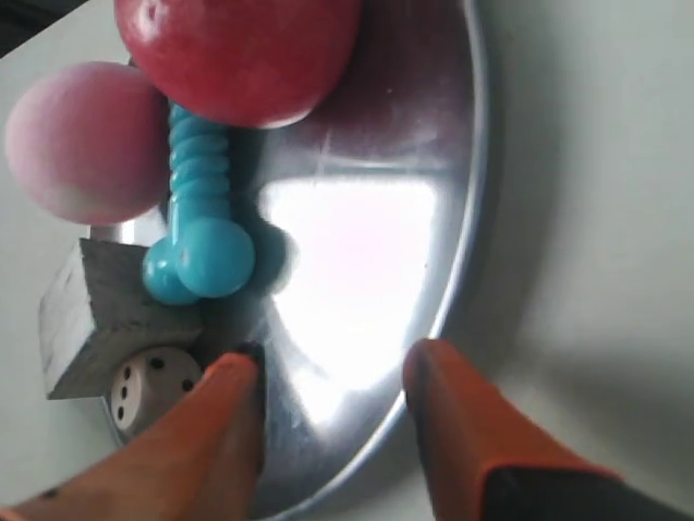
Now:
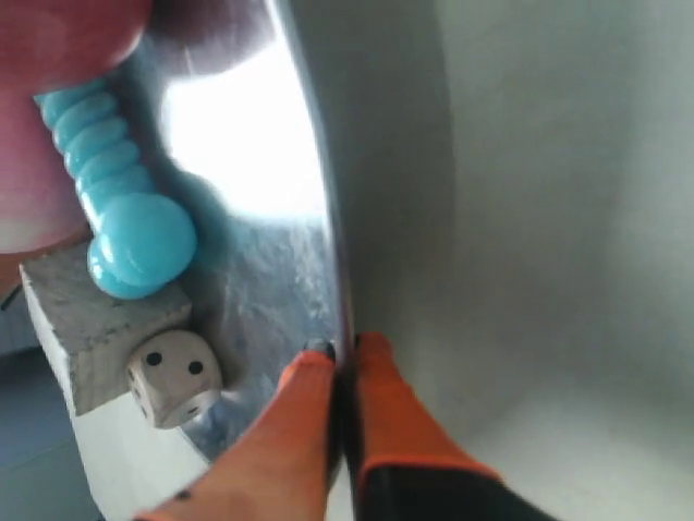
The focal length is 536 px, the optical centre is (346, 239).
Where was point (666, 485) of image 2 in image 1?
out of view
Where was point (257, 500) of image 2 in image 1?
on the gripper
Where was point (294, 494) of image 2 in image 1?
on the gripper
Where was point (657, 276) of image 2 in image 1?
out of view
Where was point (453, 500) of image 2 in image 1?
on the gripper
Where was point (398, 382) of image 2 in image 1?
on the gripper
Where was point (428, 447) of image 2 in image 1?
on the gripper
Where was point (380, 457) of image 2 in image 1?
on the gripper
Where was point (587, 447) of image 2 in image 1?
out of view
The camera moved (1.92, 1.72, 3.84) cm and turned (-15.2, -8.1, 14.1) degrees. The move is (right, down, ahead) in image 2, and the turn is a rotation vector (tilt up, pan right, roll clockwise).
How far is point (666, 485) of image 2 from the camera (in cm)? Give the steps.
Same point in image 1: out of view, so can't triangulate
Depth by eye ≈ 10.3 cm
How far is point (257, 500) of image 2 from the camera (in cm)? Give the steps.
Same point in image 1: it moves with the camera, so can't triangulate
Depth by eye ≈ 6.2 cm
